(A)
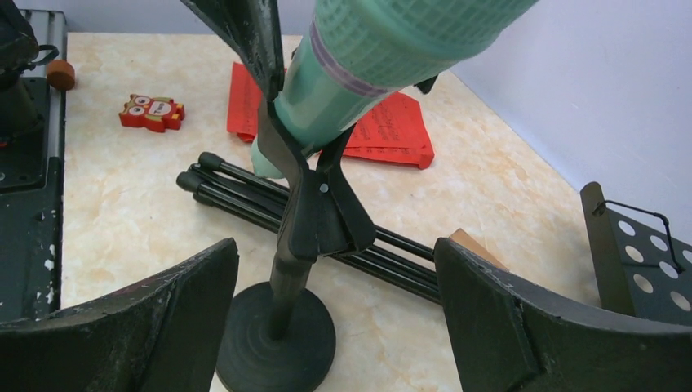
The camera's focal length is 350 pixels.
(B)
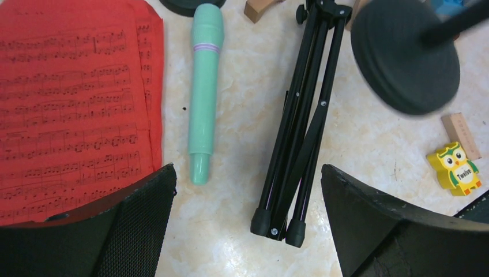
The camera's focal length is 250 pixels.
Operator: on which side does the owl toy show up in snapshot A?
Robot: left
